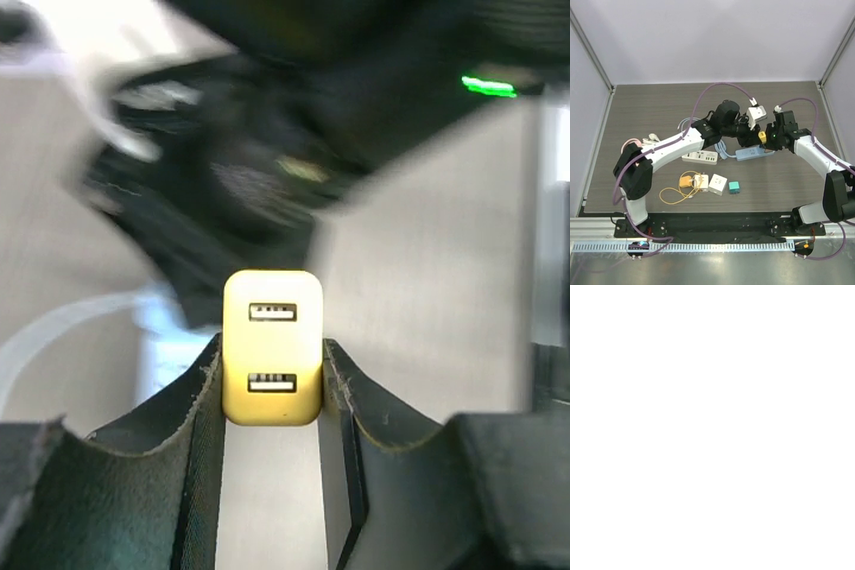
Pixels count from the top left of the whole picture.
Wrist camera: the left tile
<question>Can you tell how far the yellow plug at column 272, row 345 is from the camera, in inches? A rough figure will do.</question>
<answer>5</answer>
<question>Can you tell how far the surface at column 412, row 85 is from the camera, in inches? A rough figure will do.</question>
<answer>4</answer>
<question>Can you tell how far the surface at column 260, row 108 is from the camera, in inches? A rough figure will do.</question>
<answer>5</answer>
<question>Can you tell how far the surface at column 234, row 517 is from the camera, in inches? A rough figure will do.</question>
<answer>3</answer>
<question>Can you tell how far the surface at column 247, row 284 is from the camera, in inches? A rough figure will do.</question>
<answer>5</answer>
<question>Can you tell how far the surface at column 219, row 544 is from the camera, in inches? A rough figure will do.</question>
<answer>3</answer>
